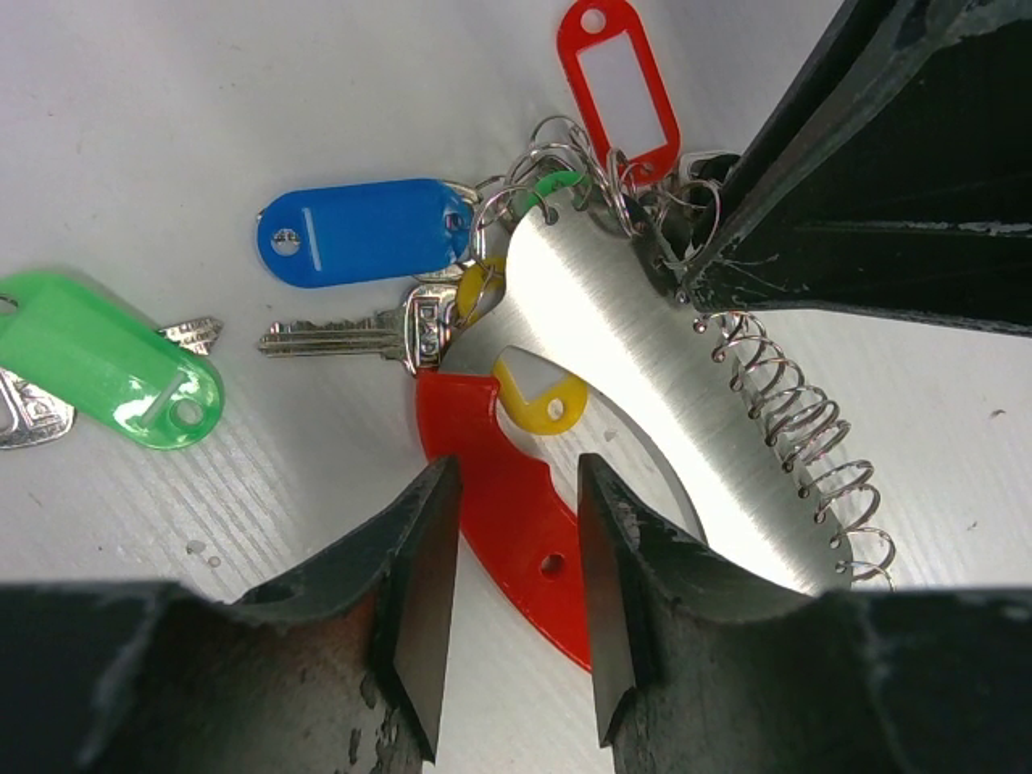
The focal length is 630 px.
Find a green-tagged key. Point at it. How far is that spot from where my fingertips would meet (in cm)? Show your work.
Where the fingertips would meet: pixel (515, 467), depth ≈ 14.9 cm
Green-tagged key: pixel (105, 363), depth ≈ 12.6 cm
Forward = object depth - fingertip depth = 12.6 - 14.9 = -2.3 cm
Right of the fingertips ≈ -8.3 cm
Down from the fingertips ≈ -2.4 cm
Straight-line distance = √(forward² + right² + down²) = √((-2.3)² + (-8.3)² + (-2.4)²) = 8.9 cm
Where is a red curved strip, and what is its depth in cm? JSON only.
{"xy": [508, 523], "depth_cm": 15.5}
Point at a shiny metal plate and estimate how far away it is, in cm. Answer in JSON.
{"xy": [645, 371], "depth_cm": 16.3}
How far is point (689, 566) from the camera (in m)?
0.082
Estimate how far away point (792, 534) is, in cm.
18.4
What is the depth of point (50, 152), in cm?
12.8
